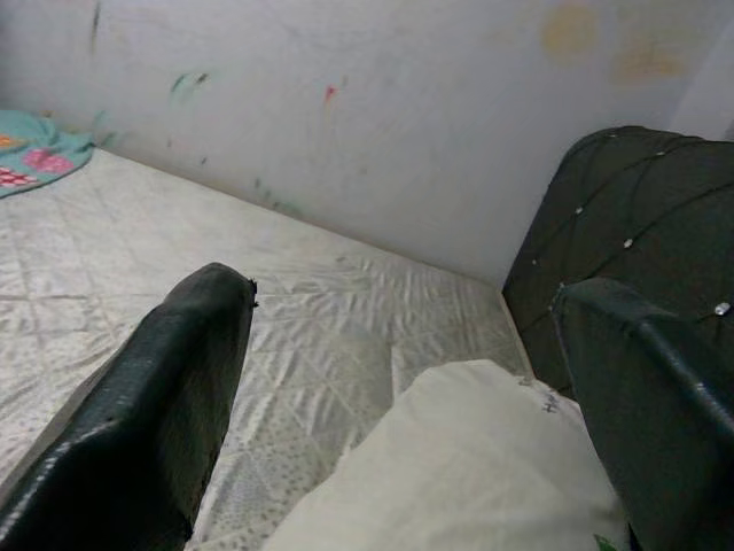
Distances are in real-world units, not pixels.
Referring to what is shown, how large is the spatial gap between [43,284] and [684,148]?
3.607 feet

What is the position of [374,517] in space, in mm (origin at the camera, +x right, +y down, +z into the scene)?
(7, 212, 402)

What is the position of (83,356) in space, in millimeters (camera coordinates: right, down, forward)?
(-387, 118, 638)

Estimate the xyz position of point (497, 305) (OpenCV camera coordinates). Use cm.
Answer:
(34.9, 9.5, 124.9)

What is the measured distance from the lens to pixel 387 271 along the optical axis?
123.8 cm

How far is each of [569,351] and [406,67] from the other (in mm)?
1272

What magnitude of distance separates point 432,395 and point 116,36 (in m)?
1.33

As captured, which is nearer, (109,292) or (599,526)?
(599,526)

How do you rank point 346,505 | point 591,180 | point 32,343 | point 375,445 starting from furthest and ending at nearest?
point 591,180 > point 32,343 > point 375,445 > point 346,505

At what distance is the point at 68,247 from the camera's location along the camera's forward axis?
87.0 centimetres

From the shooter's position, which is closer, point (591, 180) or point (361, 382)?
point (361, 382)

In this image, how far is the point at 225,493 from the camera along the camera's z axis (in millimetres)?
524

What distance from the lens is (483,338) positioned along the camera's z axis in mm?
1067

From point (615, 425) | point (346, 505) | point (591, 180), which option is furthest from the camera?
point (591, 180)

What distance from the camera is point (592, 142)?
113.8 cm

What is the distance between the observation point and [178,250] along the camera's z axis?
988 millimetres

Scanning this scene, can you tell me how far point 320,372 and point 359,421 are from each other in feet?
0.38

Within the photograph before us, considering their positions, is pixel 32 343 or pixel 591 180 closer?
pixel 32 343

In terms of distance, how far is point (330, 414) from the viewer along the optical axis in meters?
0.69

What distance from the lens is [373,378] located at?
0.81 m

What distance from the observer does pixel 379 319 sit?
3.273 feet

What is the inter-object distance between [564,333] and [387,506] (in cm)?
36.6

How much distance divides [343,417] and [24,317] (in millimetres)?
481
